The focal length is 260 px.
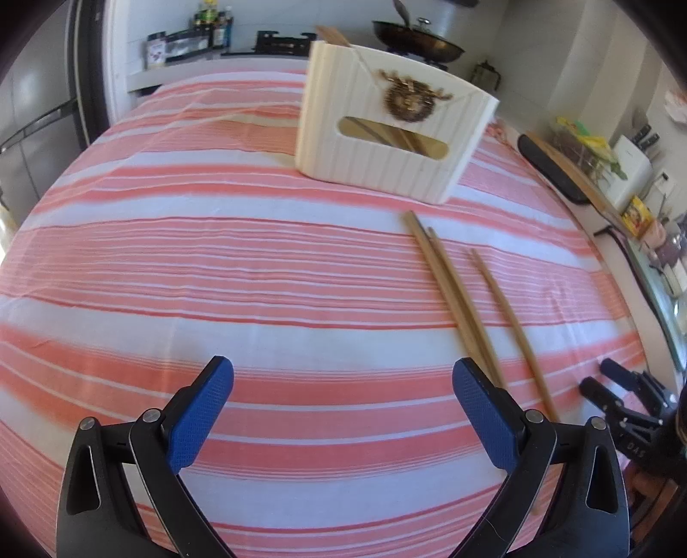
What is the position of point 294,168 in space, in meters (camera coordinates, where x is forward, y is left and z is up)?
(0.231, 0.044, 0.109)

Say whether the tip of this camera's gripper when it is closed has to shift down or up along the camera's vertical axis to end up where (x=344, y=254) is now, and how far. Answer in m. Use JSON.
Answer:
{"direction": "up", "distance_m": 0.055}

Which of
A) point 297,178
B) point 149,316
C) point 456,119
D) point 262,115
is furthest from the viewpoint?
point 262,115

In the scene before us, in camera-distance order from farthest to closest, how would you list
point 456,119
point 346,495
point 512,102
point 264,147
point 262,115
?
point 512,102
point 262,115
point 264,147
point 456,119
point 346,495

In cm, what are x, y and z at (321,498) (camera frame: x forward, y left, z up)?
(9.1, 0.9, -9.7)

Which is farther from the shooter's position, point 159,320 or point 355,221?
point 355,221

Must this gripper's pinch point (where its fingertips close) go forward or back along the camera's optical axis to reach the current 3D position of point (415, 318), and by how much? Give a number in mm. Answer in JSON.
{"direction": "forward", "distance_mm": 30}

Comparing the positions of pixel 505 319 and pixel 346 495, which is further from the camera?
pixel 505 319

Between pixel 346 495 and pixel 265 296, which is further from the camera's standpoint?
pixel 265 296

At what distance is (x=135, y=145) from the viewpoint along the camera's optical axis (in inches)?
8.83

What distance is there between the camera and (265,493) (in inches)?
3.45

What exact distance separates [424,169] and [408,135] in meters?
0.036

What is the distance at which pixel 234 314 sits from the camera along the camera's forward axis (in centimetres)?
13.8

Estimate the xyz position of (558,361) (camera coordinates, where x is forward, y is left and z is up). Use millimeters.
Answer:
(162, -185, -66)

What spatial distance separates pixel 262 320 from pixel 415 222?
14.4 centimetres

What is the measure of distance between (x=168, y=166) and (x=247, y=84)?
356mm

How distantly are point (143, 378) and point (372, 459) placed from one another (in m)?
0.123

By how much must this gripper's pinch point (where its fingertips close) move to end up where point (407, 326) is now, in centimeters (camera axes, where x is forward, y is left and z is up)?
(2.5, -4.0, 0.9)

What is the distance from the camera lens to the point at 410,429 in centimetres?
11.9

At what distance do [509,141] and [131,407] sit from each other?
0.813m

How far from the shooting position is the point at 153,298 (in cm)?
13.0

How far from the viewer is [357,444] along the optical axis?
0.111 metres

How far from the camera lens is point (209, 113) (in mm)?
292

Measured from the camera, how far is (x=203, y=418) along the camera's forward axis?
76mm

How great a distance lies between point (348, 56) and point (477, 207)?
210 mm

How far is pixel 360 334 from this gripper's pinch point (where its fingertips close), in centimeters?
2.1

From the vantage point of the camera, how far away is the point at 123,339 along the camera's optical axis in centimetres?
11.1
